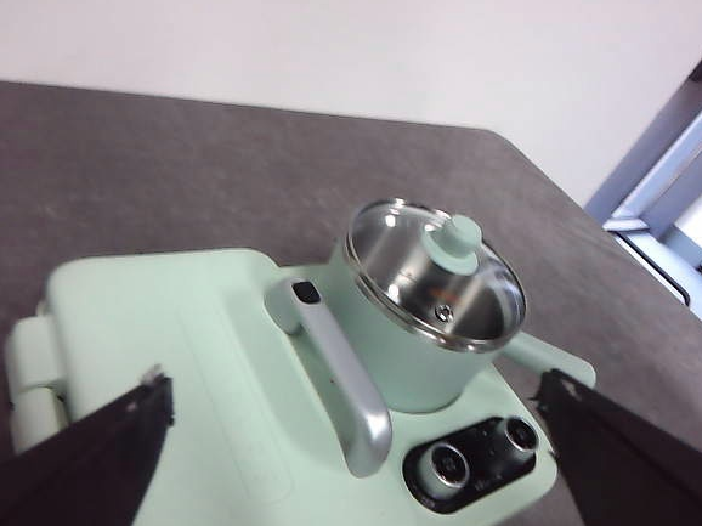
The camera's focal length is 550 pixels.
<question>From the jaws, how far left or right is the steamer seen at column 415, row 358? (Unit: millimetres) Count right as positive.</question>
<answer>40</answer>
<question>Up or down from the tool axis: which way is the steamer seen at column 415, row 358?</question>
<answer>down</answer>
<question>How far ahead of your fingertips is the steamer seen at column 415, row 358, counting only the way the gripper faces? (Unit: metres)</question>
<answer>0.233</answer>
